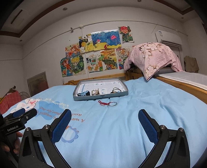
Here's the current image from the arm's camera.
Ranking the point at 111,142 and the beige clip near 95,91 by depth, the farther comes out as the beige clip near 95,91.
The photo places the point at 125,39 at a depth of 122.0 cm.
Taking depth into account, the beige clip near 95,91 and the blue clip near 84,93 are 7.2 cm apart.
